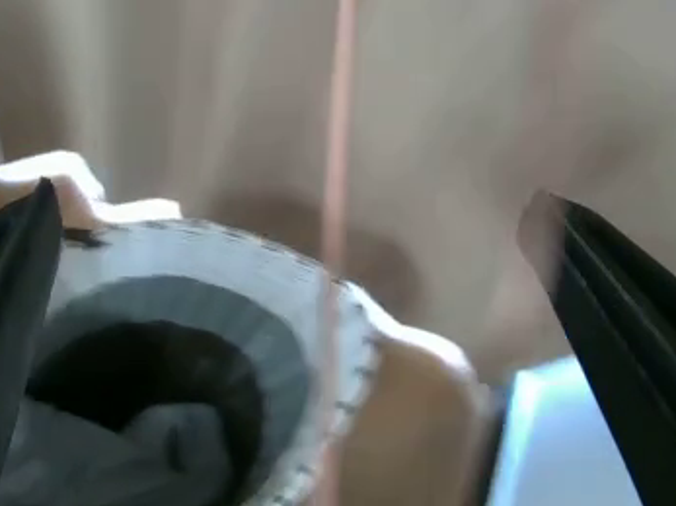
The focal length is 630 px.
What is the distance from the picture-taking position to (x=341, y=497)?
104.3cm

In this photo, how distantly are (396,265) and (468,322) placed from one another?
0.555 ft

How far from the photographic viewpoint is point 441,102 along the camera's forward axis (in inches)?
21.78

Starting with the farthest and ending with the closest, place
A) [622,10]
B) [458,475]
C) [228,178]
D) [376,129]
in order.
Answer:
[458,475] > [228,178] > [376,129] > [622,10]

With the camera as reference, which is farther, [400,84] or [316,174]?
[316,174]

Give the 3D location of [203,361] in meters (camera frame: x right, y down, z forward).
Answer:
(-0.199, 0.160, 0.924)

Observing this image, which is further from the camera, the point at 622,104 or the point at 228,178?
the point at 228,178

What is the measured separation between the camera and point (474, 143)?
0.592 metres

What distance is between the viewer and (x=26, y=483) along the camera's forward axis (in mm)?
691

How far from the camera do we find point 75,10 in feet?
1.776

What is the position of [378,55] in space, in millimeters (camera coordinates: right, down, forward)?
(32, -161, 520)

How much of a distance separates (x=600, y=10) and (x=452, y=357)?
749mm

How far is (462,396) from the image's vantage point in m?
1.144

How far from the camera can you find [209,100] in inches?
24.93

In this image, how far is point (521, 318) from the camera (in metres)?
0.902

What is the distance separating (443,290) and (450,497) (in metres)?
0.403

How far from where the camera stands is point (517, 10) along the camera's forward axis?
45.2 cm

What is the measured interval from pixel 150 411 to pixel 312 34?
2.083 feet

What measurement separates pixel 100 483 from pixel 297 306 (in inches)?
15.70

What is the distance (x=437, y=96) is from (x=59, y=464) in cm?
62.4

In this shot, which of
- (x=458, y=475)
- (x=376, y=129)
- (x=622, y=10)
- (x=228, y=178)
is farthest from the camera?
(x=458, y=475)

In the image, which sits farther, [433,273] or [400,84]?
[433,273]

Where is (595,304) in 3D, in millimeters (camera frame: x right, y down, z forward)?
(64, 13, 169)
